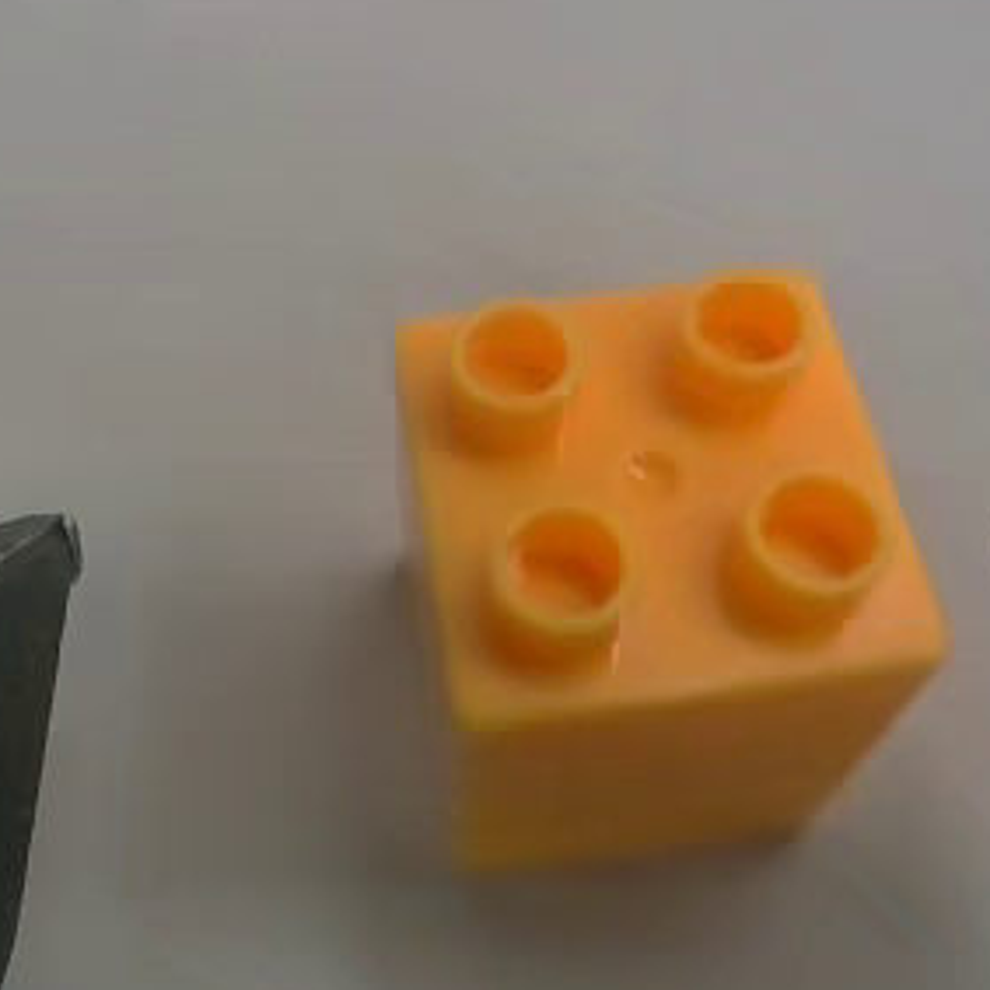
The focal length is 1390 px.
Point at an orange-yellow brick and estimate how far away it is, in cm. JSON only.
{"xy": [655, 557], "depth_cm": 8.8}
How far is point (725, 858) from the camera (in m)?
0.103
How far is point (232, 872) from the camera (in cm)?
10.2
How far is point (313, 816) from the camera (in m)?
0.104
